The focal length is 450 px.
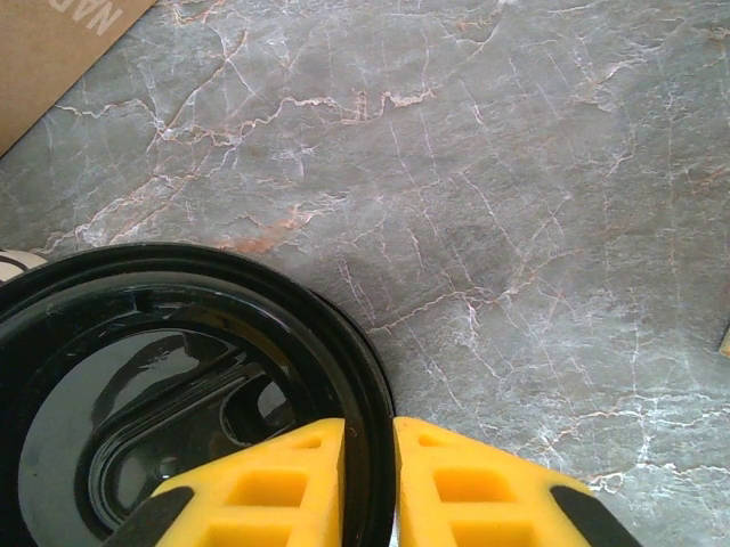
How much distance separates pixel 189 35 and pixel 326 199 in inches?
3.06

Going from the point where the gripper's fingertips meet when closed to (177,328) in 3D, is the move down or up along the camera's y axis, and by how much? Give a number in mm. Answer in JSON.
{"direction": "up", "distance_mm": 22}

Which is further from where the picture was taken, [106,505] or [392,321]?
[392,321]

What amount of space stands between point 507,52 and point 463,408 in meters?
0.111

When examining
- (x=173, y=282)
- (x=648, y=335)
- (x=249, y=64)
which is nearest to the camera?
(x=173, y=282)

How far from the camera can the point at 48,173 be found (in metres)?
0.168

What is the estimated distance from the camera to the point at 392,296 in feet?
0.470

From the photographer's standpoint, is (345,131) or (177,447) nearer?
(177,447)

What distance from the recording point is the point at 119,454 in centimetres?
9.8

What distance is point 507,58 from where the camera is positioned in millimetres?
136

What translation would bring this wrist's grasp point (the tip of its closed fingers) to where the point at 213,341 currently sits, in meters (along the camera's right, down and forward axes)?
(-0.036, -0.019, 0.008)

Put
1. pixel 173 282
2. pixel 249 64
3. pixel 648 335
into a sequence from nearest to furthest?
1. pixel 173 282
2. pixel 648 335
3. pixel 249 64

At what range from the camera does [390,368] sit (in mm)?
144

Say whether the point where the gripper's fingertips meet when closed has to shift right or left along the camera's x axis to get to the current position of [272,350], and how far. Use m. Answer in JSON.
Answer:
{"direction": "left", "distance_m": 0.021}

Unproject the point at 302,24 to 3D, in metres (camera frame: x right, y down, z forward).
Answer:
(-0.022, -0.082, 0.148)

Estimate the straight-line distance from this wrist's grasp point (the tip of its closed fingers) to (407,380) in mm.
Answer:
51

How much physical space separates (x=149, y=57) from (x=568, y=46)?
0.141 metres

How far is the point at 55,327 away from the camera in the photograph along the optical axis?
8.4 cm

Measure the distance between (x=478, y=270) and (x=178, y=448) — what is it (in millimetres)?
95

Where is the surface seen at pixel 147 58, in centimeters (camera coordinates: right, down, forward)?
(-8.0, -7.6, 15.9)

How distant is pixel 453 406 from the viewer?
14.0 cm

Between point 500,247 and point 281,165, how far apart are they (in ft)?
0.251

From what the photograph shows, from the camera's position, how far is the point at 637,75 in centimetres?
12.9

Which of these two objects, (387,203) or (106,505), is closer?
(106,505)

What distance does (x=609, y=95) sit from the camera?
0.130m

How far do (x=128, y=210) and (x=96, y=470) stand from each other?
0.097 meters

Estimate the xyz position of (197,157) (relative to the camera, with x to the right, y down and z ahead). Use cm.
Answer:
(-6.0, -3.9, 15.6)
